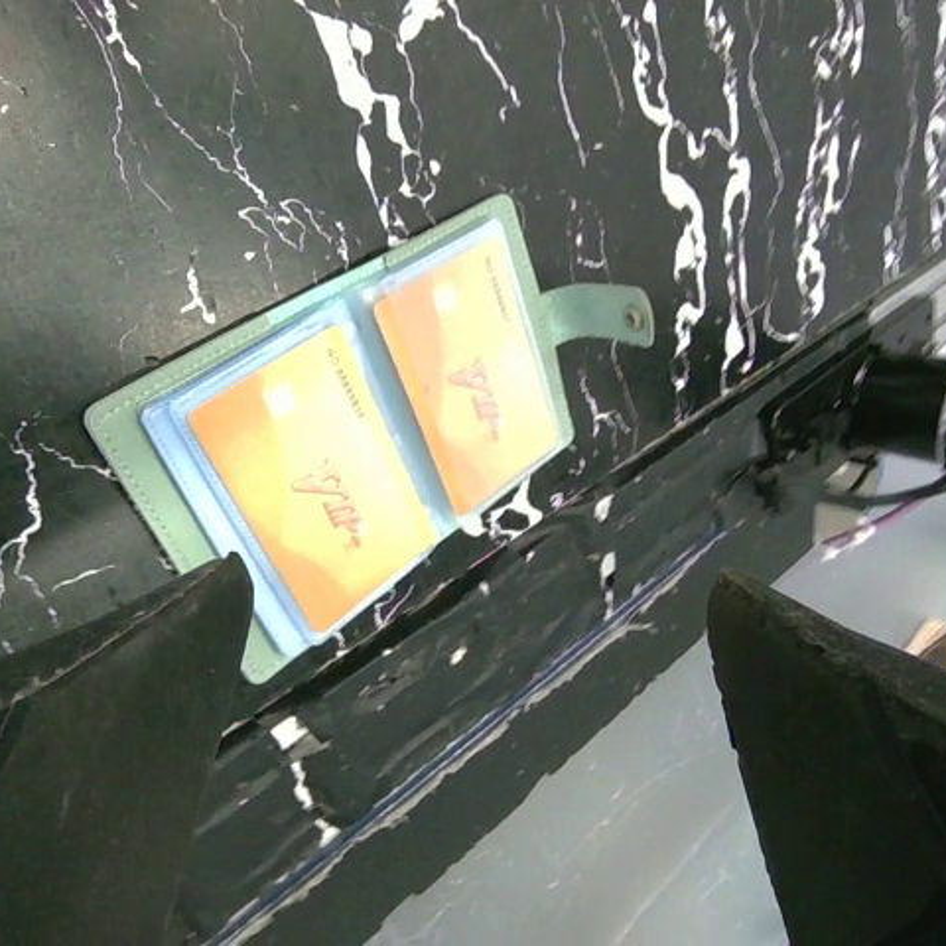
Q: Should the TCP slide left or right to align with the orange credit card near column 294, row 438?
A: left
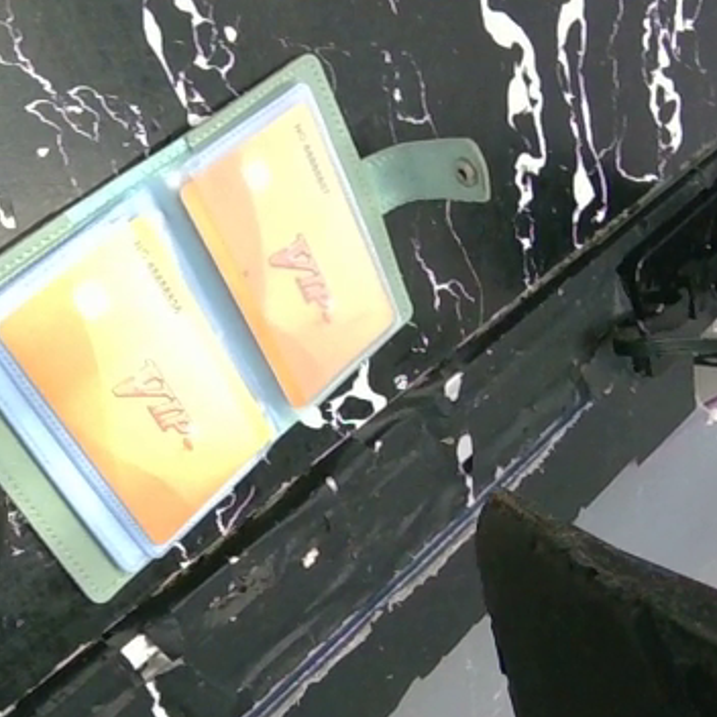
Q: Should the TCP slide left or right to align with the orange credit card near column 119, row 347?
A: left
